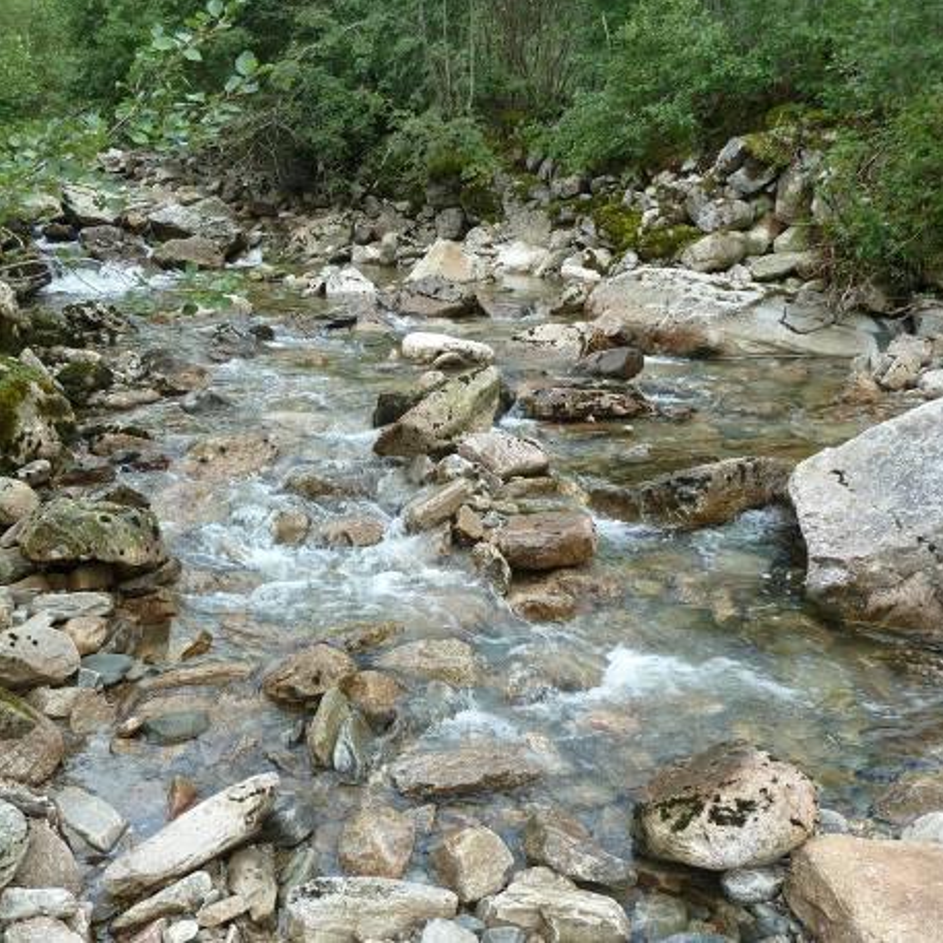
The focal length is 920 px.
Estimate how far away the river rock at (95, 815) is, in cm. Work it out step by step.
Edges: (53, 796), (121, 838)
Physical size ≈ 33.4 cm
Size in the image = √((121 - 53)² + (838 - 796)²) = 80 px
Depth = focal length × physical size / size in the image = 920 × 33.4 / 80 = 384.1 cm
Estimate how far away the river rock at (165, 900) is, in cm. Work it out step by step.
Edges: (112, 932), (213, 881)
Physical size ≈ 41.6 cm
Size in the image = √((213 - 112)² + (932 - 881)²) = 113 px
Depth = focal length × physical size / size in the image = 920 × 41.6 / 113 = 338.7 cm
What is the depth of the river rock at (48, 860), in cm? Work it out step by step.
Edges: (42, 819), (42, 887)
Physical size ≈ 26.3 cm
Size in the image = 887 - 819 = 68 px
Depth = focal length × physical size / size in the image = 920 × 26.3 / 68 = 355.8 cm
